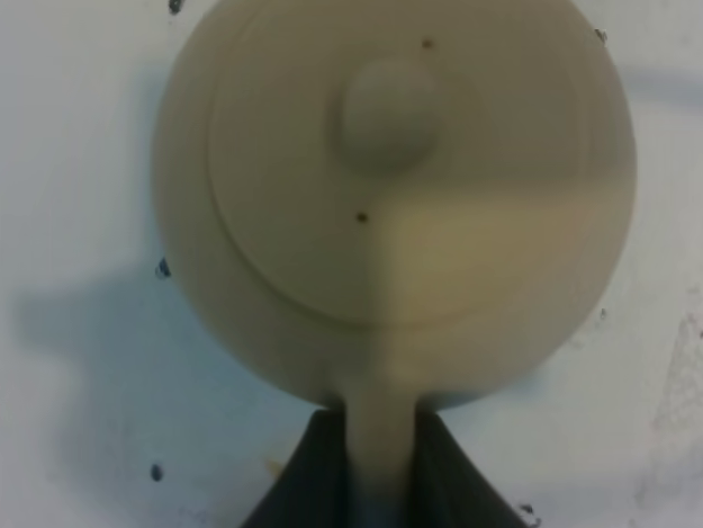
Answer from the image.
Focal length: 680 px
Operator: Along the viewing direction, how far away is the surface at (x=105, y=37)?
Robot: roughly 25.5 cm
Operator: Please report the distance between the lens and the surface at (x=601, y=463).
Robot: roughly 22.8 cm
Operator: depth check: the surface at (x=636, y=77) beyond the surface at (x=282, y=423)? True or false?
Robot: false
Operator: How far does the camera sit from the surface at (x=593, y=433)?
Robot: roughly 22.8 cm
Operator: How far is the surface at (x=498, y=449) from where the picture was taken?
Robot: roughly 23.6 cm
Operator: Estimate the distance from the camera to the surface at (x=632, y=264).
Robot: roughly 21.8 cm
